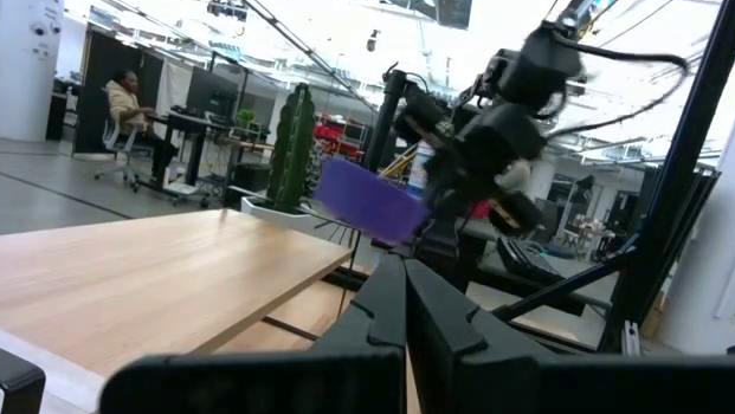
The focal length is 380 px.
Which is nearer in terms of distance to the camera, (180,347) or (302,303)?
(180,347)

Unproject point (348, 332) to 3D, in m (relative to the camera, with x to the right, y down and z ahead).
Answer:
(-0.003, 0.021, 0.064)

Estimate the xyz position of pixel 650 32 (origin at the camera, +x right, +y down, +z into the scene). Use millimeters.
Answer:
(2425, -1497, 3224)

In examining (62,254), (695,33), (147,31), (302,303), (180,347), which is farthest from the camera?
(147,31)

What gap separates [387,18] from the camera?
383.5cm

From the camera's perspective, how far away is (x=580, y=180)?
3611mm

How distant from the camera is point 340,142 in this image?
156.52 inches

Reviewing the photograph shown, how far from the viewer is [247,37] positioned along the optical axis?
3.955m

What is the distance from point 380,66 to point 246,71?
1408mm

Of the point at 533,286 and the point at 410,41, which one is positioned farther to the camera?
the point at 410,41

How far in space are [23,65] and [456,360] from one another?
183.13 inches

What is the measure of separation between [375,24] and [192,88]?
1.875 m

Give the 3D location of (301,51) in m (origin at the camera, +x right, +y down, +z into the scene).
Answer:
(-0.681, -1.600, 3.946)

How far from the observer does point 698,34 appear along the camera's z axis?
312.4 centimetres

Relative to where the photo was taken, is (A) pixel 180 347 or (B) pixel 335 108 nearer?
(A) pixel 180 347

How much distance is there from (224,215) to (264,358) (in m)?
0.501

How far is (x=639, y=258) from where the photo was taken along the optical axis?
2.150 ft

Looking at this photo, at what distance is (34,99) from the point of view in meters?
3.473

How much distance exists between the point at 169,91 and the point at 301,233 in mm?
3686

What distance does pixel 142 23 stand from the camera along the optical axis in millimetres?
3871

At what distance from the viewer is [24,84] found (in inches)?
133.91

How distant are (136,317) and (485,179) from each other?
12.69 inches

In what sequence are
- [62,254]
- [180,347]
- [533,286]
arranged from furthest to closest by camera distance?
1. [533,286]
2. [62,254]
3. [180,347]
